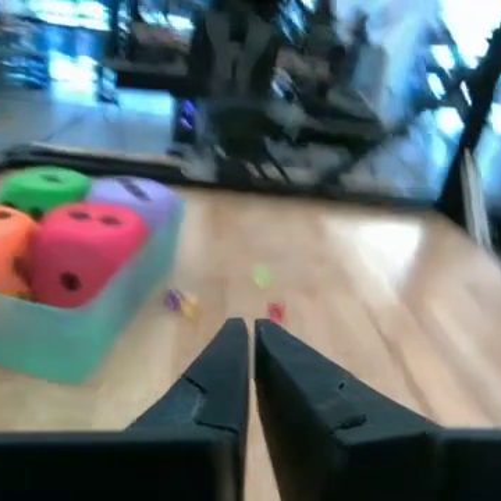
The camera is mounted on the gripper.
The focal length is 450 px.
Does the teal tray located at column 46, row 341 appear somewhere other than right of the photo's centre?
Answer: yes
In the camera image, with column numbers increasing rightward, does the purple die located at column 139, row 194 have a smaller or larger column number than the gripper?
Answer: smaller
Shifting the gripper to the camera's left: is that moving closer to the green die located at column 41, row 188?
Answer: yes
Would the horizontal pixel coordinate of the centre be larger than that of the green die located at column 41, row 188?
Answer: yes
